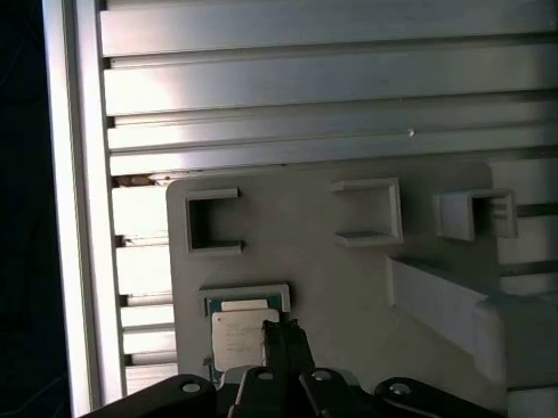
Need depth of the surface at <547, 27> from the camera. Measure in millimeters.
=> 312 millimeters
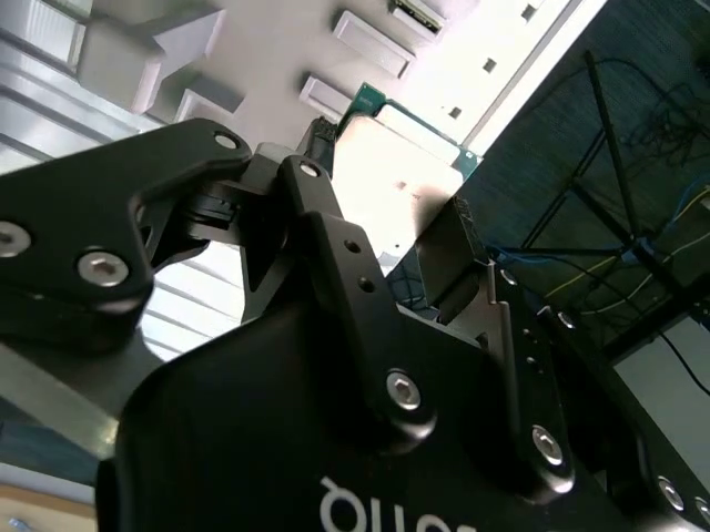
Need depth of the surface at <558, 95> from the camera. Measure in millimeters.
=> 1123 millimeters
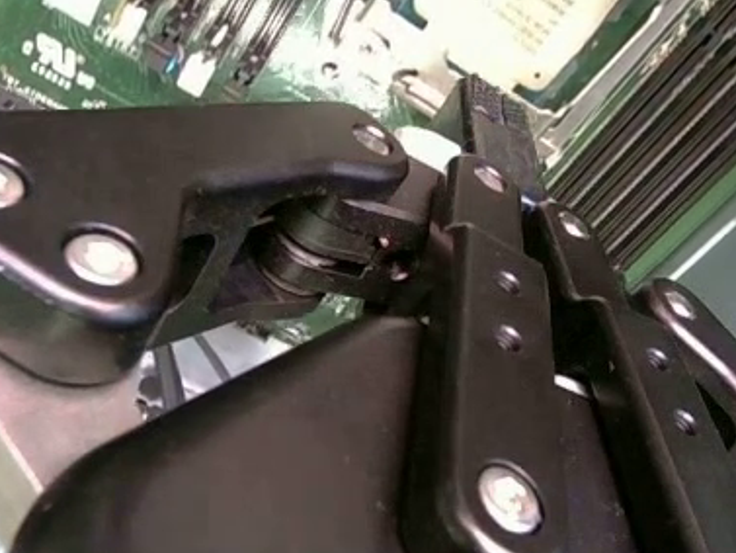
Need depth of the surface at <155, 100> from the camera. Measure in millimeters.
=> 227 millimeters
